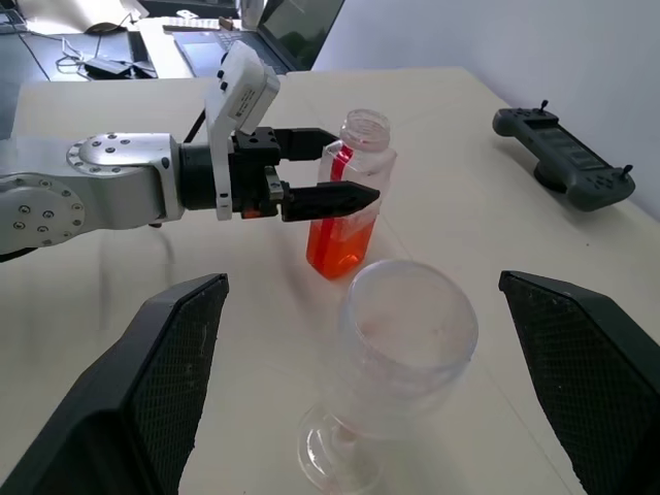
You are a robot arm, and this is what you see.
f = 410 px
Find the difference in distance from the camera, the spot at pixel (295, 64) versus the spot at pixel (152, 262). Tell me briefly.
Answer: Approximately 65.4 cm.
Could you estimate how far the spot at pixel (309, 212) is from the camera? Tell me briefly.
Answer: Looks like 31.8 cm.
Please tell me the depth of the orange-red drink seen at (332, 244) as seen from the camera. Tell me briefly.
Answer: Somewhere near 37.6 cm.
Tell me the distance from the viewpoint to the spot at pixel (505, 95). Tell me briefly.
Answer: Looks like 75.9 cm.
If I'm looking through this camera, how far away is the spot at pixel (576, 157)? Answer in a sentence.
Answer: I'd estimate 54.5 cm.
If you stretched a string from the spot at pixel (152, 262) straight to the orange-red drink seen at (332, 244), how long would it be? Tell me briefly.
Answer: Roughly 16.8 cm in a straight line.
